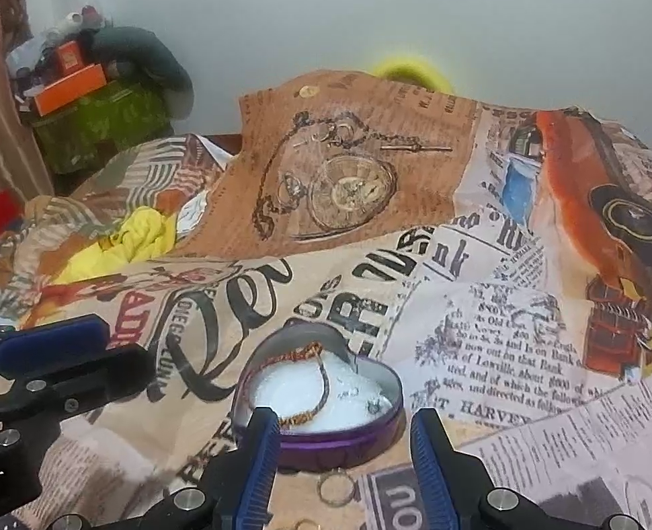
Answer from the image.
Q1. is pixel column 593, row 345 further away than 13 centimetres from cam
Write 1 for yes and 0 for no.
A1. 1

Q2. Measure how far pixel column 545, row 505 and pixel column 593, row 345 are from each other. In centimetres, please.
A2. Around 14 centimetres, point to point.

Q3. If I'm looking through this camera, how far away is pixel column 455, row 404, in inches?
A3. I'd say 10 inches.

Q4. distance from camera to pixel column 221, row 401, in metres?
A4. Looks like 0.28 metres.

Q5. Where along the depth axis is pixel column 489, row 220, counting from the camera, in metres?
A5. 0.44 metres.

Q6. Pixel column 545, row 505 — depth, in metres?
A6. It's about 0.18 metres away.

